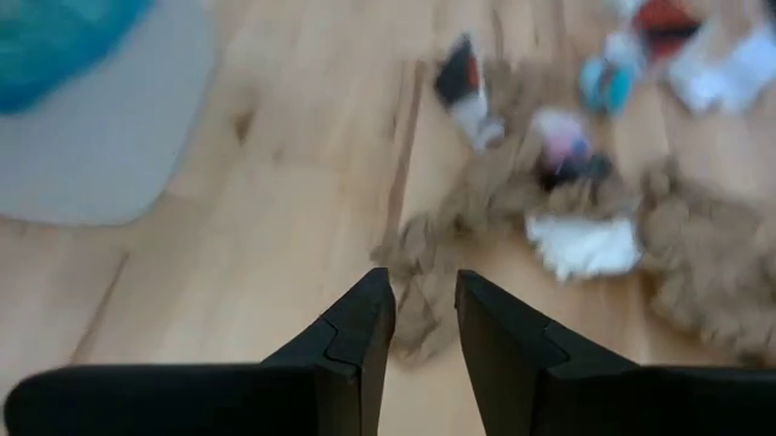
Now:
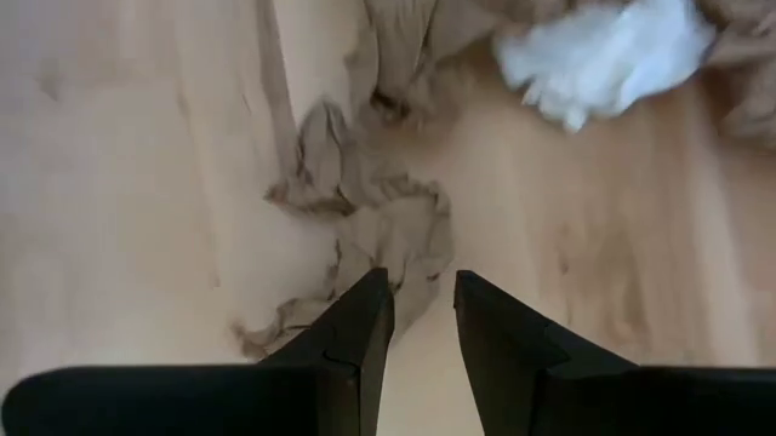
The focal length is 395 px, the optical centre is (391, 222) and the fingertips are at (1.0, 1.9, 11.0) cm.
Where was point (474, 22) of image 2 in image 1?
[515, 199]
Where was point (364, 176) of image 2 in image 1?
[436, 258]
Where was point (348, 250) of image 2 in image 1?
[413, 294]
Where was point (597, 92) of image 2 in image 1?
[576, 262]
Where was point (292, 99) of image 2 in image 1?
[403, 210]
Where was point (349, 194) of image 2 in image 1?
[423, 266]
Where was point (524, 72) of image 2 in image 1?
[538, 233]
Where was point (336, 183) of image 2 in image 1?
[418, 256]
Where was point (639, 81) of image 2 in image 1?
[599, 262]
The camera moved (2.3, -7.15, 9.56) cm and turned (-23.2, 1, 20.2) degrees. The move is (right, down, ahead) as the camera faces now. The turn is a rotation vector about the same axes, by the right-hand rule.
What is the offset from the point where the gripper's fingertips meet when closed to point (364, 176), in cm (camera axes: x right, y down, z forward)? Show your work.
Same point in image 1: (436, 258)
Lens distortion: small
With the camera's turn undone = (436, 258) rotated by (23.2, -1, -20.2) degrees = (412, 79)
Disparity in y = 79 - 176 = -97 px
Pixels from centre = 79 - 222 = -143 px
Depth = (focal length * move down - pixels from centre * move ahead) / disparity = (395 * (-7.15) - (-143) * 9.56) / (-97) = (-2824.25 - (-1367.08)) / (-97) = -1457.17 / (-97) = 15.0 cm
Right of the camera = (x - centre x) * depth / focal length = (364 - 391) * 15.0 / 395 = -1.0 cm
Down from the camera = (y - centre y) * depth / focal length = (176 - 222) * 15.0 / 395 = -1.7 cm
Offset = (right, down, depth) - fingertips = (-1.0, -1.7, 15.0) - (1.0, 1.9, 11.0) = (-2.0, -3.6, 4.0) cm
Between the fingers? no
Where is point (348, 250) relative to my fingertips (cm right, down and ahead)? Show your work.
Same point in image 1: (413, 294)
Lens distortion: small
With the camera's turn undone = (413, 294) rotated by (23.2, -1, -20.2) degrees = (402, 124)
Disparity in y = 124 - 250 = -126 px
Pixels from centre = 124 - 222 = -98 px
Depth = (focal length * move down - pixels from centre * move ahead) / disparity = (395 * (-7.15) - (-98) * 9.56) / (-126) = (-2824.25 - (-936.88)) / (-126) = -1887.37 / (-126) = 15.0 cm
Right of the camera = (x - centre x) * depth / focal length = (348 - 391) * 15.0 / 395 = -1.6 cm
Down from the camera = (y - centre y) * depth / focal length = (250 - 222) * 15.0 / 395 = 1.1 cm
Offset = (right, down, depth) - fingertips = (-1.6, 1.1, 15.0) - (1.0, 1.9, 11.0) = (-2.6, -0.8, 4.0) cm
Between the fingers? no
